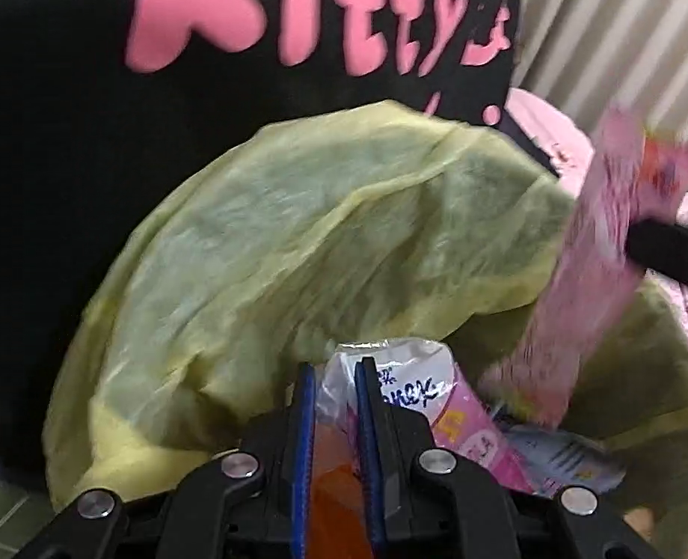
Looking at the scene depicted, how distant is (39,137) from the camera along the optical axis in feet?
0.34

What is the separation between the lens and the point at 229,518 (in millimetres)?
67

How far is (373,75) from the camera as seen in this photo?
22.2cm

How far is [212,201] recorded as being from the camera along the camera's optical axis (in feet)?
0.45

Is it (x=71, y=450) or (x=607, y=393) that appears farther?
(x=607, y=393)

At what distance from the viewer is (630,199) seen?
11.8 cm

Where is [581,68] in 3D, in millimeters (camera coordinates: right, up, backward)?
(941, 819, -1499)

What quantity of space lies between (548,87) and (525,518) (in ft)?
6.31

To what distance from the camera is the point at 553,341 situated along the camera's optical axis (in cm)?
15.5

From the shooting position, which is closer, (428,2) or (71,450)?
(71,450)

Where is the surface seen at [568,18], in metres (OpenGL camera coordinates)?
(0.870, 0.988, -1.401)

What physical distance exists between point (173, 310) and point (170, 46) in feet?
0.26

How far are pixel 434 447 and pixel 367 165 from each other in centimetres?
10.0

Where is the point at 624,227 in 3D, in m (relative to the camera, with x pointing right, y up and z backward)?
(0.086, 0.015, -0.122)

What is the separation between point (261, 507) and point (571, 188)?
1.03 meters

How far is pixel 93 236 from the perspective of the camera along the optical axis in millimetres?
139

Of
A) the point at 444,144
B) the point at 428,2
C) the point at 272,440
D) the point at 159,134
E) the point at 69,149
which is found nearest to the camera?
the point at 272,440

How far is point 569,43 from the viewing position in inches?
57.57

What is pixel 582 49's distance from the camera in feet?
4.76

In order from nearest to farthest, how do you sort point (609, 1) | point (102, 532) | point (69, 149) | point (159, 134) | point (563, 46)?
point (102, 532)
point (69, 149)
point (159, 134)
point (609, 1)
point (563, 46)

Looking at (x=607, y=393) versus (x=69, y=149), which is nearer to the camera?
(x=69, y=149)

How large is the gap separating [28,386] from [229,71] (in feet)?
0.46

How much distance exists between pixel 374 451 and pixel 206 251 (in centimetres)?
7.5
